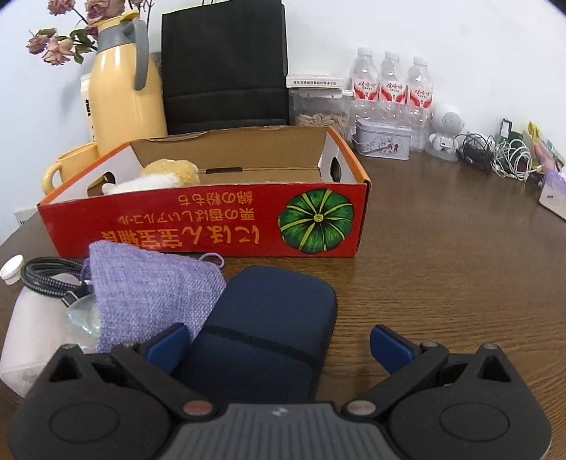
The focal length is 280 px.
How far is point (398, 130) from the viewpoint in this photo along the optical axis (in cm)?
47.5

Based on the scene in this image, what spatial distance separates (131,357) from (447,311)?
0.208 metres

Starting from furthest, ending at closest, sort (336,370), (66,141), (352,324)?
(66,141) → (352,324) → (336,370)

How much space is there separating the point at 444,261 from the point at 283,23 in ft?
1.531

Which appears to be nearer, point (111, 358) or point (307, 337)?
point (111, 358)

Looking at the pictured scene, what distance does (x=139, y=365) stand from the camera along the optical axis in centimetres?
6.8

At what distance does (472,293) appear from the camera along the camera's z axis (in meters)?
0.195

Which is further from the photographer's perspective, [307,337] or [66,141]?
[66,141]

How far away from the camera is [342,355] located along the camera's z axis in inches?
6.13

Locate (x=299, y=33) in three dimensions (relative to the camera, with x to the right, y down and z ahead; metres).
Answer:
(0.037, -0.440, 0.504)

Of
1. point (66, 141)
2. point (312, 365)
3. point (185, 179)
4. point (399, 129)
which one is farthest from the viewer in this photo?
point (66, 141)

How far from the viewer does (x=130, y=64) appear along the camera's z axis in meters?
0.347

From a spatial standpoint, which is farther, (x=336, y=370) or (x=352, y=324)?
(x=352, y=324)

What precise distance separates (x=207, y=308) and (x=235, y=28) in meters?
0.509

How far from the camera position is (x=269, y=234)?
0.733ft

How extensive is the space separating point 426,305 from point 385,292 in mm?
35

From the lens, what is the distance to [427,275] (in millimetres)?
217

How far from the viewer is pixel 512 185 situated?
0.446 meters

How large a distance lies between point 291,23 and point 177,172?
467 mm

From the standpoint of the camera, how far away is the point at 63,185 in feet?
0.818

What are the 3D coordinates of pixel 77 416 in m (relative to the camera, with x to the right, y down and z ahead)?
(-0.046, 0.039, 0.038)

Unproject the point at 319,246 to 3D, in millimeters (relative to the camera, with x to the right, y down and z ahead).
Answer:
(30, 13, 229)

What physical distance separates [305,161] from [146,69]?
0.979 feet
